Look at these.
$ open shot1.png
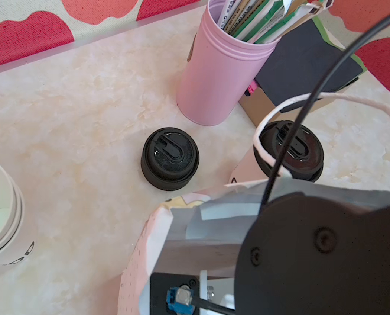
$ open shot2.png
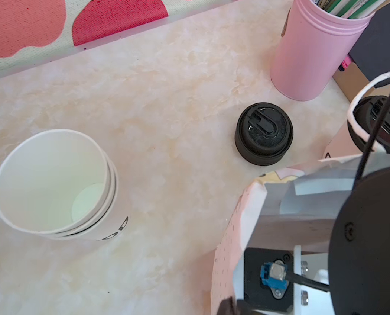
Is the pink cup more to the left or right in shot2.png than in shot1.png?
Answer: right
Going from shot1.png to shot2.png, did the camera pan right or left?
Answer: left
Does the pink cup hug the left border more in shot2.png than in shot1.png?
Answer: no
